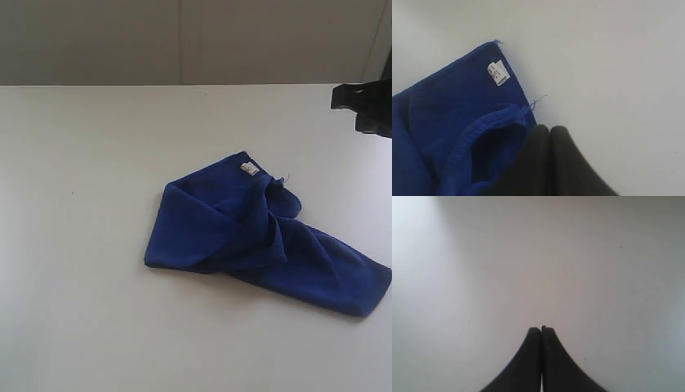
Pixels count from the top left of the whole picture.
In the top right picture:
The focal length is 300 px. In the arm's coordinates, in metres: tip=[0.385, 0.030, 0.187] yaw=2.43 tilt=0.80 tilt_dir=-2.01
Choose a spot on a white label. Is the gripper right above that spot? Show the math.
White label: pixel (498, 72)
Going straight down, the gripper lands at: (594, 179)
Offset right in the image ~ -0.098 m
Offset up in the image ~ 0.111 m
Image right, in the arm's axes = (cos(yaw), sin(yaw)) = (cos(2.43), sin(2.43)) = (-0.757, 0.653)
Image up, in the arm's axes = (-sin(yaw), cos(yaw)) = (-0.653, -0.757)
Move = offset right * image right + offset up * image up = -0.098 * (-0.757, 0.653) + 0.111 * (-0.653, -0.757) = (0.002, -0.148) m
New position = tip + move = (0.385, 0.030) + (0.002, -0.148) = (0.387, -0.118) m
Length of the move = sqrt(0.002**2 + (-0.148)**2) = 0.148 m
Lined up (within 0.02 m)? 0.148 >= 0.02, so no
